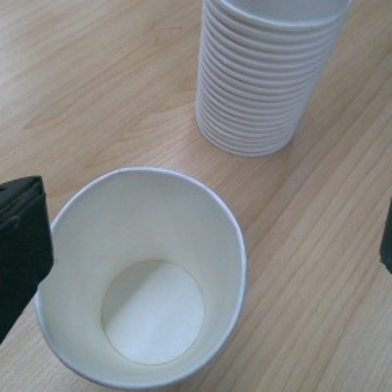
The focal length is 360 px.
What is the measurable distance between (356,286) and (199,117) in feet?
0.465

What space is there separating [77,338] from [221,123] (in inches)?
5.74

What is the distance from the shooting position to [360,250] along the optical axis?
210 millimetres

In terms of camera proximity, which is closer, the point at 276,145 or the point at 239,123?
the point at 239,123

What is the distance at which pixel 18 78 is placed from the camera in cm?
26.3

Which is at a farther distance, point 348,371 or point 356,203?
point 356,203

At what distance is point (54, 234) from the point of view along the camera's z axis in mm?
114

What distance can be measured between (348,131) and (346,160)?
1.06 inches

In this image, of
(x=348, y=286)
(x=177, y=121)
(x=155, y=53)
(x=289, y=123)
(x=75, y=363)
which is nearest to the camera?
(x=75, y=363)

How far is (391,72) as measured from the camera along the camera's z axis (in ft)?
0.947

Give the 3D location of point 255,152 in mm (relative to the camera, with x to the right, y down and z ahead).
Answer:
(39, -28, 234)

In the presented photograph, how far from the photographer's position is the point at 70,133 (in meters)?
0.241

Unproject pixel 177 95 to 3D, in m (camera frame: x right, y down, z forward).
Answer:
(-0.014, -0.075, 0.264)

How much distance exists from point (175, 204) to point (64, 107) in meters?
0.149

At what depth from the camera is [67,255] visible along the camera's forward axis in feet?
0.457

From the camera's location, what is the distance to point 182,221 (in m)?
0.162

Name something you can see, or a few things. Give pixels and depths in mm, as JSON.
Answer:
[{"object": "single white paper cup", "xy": [150, 276], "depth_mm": 196}]

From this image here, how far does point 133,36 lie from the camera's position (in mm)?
293
